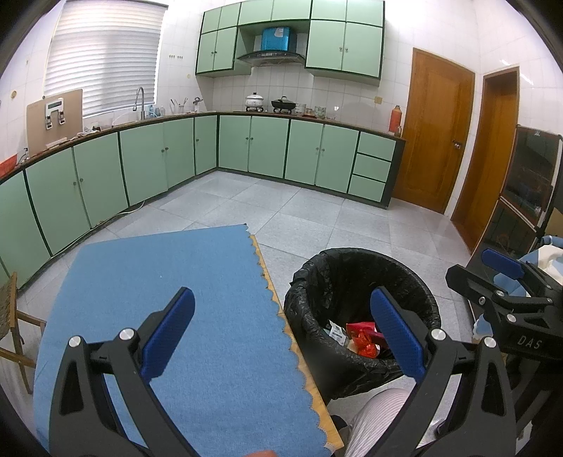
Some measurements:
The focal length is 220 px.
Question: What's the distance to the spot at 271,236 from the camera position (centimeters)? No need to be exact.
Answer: 153 cm.

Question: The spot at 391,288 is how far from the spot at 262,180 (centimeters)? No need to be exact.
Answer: 220 cm.

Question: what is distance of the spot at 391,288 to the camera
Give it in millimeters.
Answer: 525 mm.

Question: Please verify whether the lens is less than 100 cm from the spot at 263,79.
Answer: No.

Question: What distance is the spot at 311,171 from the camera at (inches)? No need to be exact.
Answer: 90 in.

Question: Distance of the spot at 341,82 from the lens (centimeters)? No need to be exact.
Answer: 213 cm.

